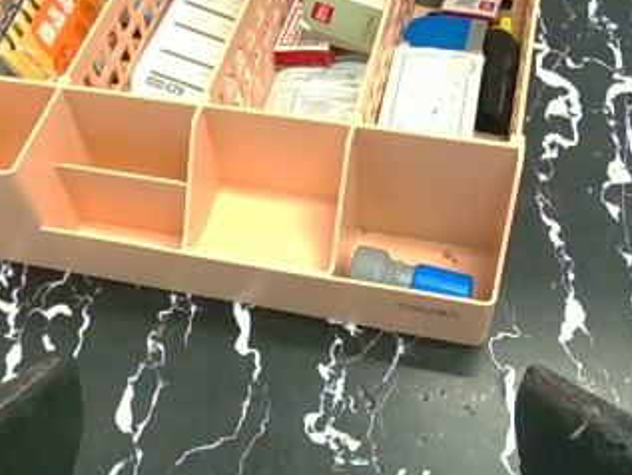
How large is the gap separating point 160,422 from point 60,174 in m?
0.144

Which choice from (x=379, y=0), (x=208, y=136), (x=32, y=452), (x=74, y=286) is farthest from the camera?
(x=379, y=0)

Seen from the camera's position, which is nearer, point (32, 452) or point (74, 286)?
point (32, 452)

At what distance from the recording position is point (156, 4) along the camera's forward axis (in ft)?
1.742

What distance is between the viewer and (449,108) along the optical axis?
0.459 m

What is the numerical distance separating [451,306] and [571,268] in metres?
0.093

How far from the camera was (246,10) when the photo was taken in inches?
17.76

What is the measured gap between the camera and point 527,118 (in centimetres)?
50.7

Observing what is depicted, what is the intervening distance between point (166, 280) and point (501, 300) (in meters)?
0.186

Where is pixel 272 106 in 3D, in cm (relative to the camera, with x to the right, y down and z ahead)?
(-2.8, -8.3, 50.8)

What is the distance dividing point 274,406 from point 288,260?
0.261ft

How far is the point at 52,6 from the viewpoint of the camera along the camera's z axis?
1.618ft

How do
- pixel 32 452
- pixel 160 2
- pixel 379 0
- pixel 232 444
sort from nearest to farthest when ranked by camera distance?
pixel 32 452 < pixel 232 444 < pixel 379 0 < pixel 160 2

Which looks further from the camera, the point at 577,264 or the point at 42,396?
the point at 577,264

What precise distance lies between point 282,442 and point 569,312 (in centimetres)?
16.9

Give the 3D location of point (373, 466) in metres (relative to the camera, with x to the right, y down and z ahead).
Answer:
(0.028, 0.112, 0.379)

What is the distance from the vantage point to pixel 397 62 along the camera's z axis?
484 mm

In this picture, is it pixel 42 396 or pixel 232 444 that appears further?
pixel 232 444

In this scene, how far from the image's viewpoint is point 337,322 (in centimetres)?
42.7

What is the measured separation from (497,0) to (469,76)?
10.3cm

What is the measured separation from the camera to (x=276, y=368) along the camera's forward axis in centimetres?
41.4

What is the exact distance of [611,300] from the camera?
0.425 meters

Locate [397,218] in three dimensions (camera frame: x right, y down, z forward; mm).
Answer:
(46, -10, 442)
